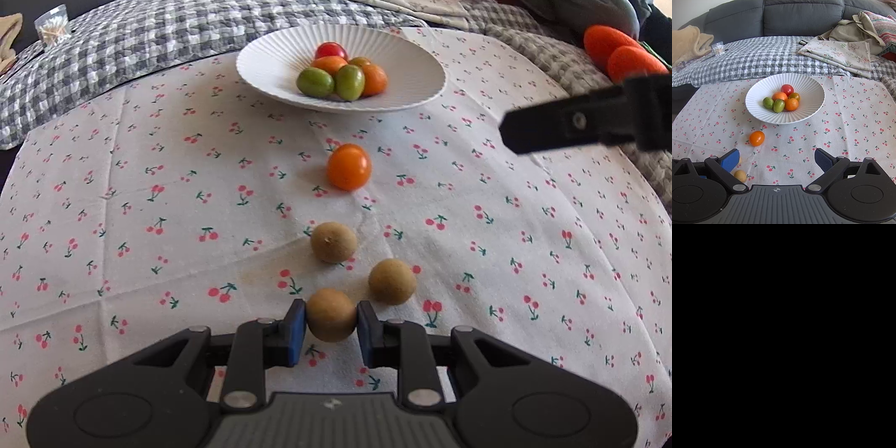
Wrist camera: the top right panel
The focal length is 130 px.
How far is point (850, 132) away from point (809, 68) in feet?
0.893

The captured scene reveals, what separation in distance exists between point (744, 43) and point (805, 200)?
0.906 metres

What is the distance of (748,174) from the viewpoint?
234 mm

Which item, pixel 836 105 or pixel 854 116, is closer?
pixel 854 116

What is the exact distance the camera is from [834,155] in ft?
0.800

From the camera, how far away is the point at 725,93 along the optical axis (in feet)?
1.485

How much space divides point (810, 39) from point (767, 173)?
2.358 feet

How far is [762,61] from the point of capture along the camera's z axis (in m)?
0.487

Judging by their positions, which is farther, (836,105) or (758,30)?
(758,30)

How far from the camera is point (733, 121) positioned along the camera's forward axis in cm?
34.4

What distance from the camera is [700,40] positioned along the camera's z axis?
31.03 inches

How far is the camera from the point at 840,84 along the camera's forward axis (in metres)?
0.396

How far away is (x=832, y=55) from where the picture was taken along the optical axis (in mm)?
452

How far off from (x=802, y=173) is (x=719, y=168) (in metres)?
0.192

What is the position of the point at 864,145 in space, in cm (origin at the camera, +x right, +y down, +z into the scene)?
(18.5, 7.4, 24.6)

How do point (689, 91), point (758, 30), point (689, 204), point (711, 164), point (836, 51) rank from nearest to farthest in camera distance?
point (689, 204) < point (711, 164) < point (836, 51) < point (689, 91) < point (758, 30)

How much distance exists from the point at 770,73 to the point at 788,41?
1.184 ft

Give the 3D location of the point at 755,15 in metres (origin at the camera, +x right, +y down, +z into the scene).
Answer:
(-0.206, -0.750, 0.766)

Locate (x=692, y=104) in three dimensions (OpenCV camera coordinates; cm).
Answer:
(-37.8, -3.5, 43.3)

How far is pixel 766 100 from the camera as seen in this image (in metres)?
0.330

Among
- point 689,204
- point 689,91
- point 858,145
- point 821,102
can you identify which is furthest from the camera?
point 689,91

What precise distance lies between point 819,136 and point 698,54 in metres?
1.040

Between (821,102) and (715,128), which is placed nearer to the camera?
(821,102)
